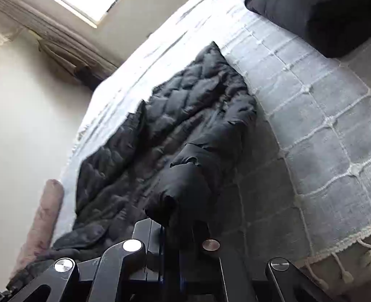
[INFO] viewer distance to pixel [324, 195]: 0.207 m
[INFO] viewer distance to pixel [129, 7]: 2.379 m
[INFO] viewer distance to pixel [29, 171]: 1.707 m
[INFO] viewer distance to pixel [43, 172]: 1.816 m
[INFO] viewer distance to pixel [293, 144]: 0.271 m
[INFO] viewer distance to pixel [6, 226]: 1.293 m
